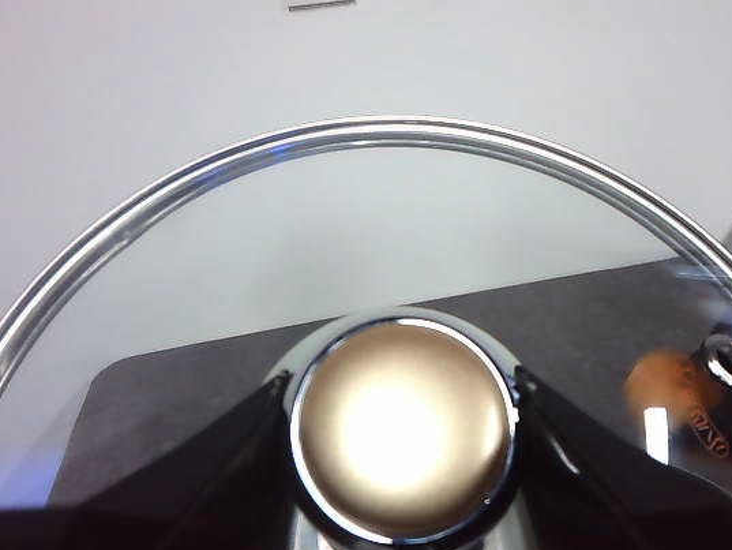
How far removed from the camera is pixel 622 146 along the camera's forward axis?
3.000 feet

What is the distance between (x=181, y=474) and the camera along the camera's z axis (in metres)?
0.09

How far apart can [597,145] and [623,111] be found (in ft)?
0.19

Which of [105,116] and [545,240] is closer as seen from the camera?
[105,116]

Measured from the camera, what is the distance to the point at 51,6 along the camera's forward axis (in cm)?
75.4

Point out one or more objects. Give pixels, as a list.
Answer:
- potato (659,377)
- glass lid (367,221)

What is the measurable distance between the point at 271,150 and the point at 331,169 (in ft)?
2.25

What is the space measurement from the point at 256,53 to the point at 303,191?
19.1 cm

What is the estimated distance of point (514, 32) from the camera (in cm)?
81.1

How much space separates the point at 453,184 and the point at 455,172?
0.75 inches

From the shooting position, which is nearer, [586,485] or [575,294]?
[586,485]

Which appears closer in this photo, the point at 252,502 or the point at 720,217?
the point at 252,502

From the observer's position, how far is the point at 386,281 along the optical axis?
3.171 ft

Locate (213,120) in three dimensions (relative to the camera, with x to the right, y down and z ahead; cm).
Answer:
(-19.9, -20.2, 82.0)

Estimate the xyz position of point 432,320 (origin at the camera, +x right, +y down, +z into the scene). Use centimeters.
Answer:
(1.2, 0.8, 11.4)

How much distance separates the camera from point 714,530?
5.7 centimetres

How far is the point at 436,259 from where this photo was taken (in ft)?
3.17

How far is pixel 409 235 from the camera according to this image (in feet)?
3.07
